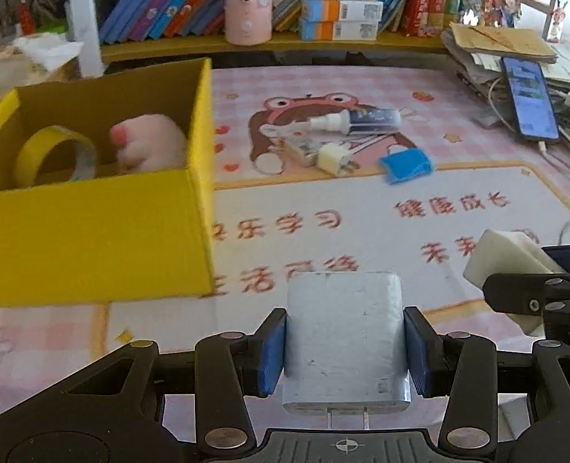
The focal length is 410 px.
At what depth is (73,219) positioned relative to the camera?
0.256 metres

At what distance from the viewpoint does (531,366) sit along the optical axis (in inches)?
3.15

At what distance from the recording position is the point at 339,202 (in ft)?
1.364

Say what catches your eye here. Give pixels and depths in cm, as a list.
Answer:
- pink soft toy (151, 143): 37.4 cm
- phone (530, 101): 52.3 cm
- white charger block (345, 334): 13.3 cm
- spray bottle (356, 121): 49.8 cm
- small white plug (334, 162): 43.7 cm
- blue packet (406, 168): 44.6 cm

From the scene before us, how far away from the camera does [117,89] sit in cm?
40.5

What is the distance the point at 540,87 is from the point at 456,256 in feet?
1.278

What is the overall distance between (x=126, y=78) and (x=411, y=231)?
0.337 metres

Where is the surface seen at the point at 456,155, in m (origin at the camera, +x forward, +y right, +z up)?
(0.490, 0.218, 0.098)

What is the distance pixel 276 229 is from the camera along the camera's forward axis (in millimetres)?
386

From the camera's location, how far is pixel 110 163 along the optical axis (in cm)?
46.2

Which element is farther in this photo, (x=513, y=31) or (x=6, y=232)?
(x=513, y=31)

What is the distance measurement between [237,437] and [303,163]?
41.8cm

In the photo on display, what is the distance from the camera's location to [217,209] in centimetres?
40.9

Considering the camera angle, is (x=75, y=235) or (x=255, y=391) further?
(x=75, y=235)

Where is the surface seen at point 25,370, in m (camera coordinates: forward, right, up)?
(0.265, -0.208, -0.108)

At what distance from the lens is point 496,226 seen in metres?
0.387

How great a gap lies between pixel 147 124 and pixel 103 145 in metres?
0.100

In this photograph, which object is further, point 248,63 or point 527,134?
point 248,63
